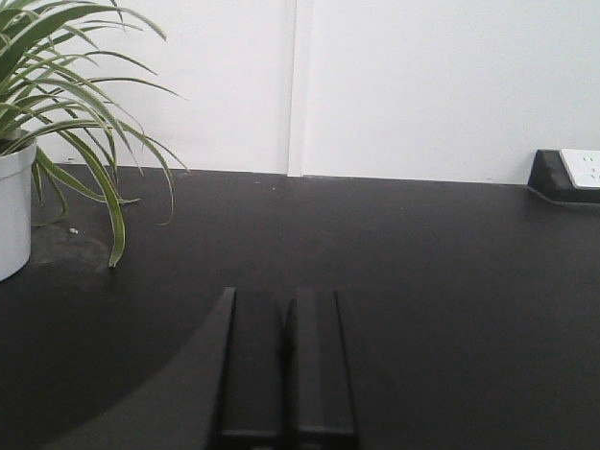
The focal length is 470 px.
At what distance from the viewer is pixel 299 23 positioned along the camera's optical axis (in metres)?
0.753

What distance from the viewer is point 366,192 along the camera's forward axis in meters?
0.785

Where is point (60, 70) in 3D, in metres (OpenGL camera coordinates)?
(-0.212, 0.137, -0.411)

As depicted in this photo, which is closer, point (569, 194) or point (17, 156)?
point (17, 156)

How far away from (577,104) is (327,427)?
92.7cm

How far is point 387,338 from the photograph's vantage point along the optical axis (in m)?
0.426

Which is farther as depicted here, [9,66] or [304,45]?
[304,45]

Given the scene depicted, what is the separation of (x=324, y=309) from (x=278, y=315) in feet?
0.034

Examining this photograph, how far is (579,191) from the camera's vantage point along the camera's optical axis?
79.9 centimetres

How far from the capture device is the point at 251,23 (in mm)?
754

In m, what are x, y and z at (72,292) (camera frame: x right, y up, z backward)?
(-0.221, -0.065, -0.461)

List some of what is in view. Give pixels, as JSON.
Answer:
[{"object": "potted plant", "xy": [49, 88]}]

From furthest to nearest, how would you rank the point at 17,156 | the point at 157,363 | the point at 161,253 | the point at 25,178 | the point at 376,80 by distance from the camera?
the point at 376,80 → the point at 161,253 → the point at 25,178 → the point at 17,156 → the point at 157,363

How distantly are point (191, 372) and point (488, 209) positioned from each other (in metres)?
0.731

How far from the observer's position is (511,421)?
1.134ft

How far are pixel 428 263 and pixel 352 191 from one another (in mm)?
253

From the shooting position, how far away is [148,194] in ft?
2.362

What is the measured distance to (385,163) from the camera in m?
0.859
